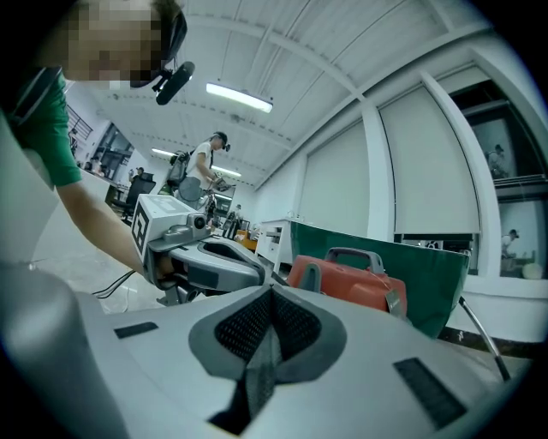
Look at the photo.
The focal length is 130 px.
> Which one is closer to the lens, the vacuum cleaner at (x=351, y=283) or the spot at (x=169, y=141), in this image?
The vacuum cleaner at (x=351, y=283) is closer to the camera.
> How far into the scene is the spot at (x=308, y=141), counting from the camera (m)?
It's roughly 2.55 m from the lens.
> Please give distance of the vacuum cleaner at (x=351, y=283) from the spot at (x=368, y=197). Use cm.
roughly 158 cm
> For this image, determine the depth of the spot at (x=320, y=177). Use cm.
The spot at (x=320, y=177) sits about 225 cm away.
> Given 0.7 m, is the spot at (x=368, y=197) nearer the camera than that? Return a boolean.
False
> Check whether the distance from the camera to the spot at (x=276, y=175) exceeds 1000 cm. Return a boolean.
False
